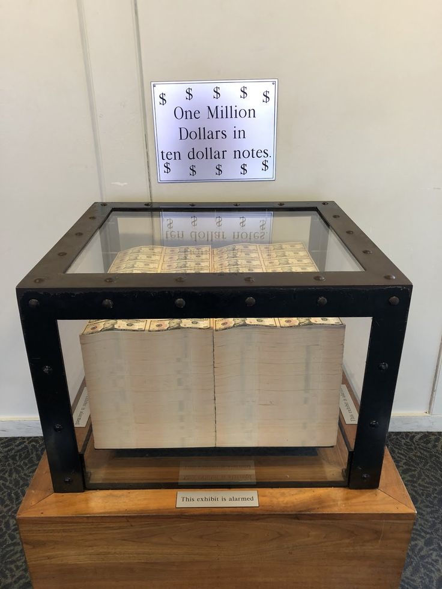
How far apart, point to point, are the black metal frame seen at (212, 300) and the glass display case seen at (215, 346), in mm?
About 186 mm.

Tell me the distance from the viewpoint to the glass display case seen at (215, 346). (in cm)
It's 162.1 cm away.

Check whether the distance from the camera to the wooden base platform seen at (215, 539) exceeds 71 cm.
yes

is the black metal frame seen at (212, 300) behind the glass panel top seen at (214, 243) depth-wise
no

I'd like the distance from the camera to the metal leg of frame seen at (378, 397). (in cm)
About 157.2 cm from the camera.

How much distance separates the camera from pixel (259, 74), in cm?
Approximately 210.0 cm.

